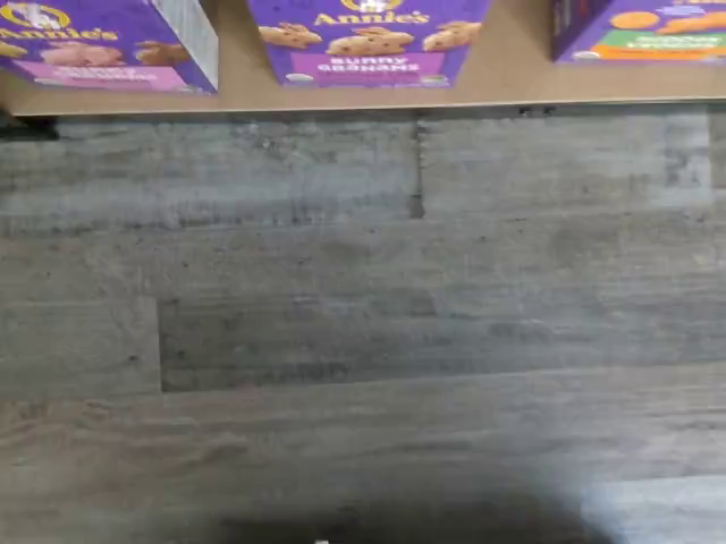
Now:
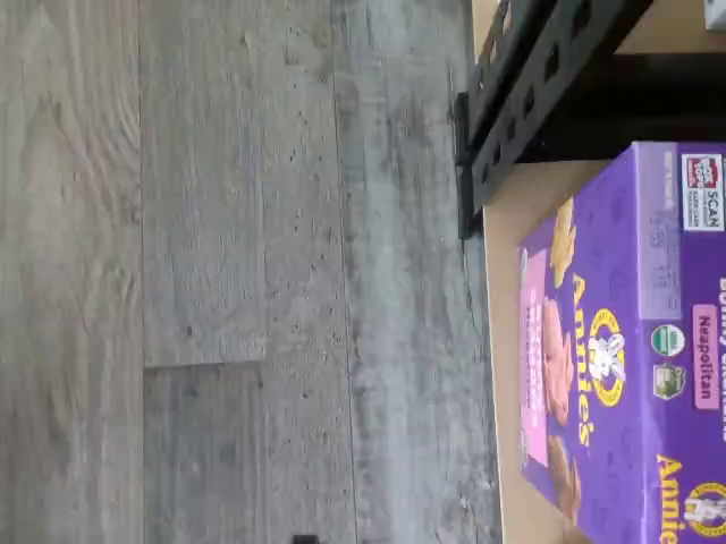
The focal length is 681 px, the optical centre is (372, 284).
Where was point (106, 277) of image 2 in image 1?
out of view
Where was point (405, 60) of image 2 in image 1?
out of view
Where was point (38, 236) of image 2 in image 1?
out of view
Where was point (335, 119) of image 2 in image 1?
out of view
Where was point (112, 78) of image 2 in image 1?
out of view
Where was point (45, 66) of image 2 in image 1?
out of view
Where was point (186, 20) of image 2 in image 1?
out of view
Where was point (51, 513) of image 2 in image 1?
out of view
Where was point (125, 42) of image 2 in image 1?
out of view
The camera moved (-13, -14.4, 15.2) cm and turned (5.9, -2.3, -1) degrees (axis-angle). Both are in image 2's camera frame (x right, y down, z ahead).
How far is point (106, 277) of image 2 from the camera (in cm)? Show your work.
In image 1: out of view, so can't triangulate
Estimated depth: about 49.1 cm
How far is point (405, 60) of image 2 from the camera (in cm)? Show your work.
In image 1: out of view, so can't triangulate
Estimated depth: about 51.0 cm
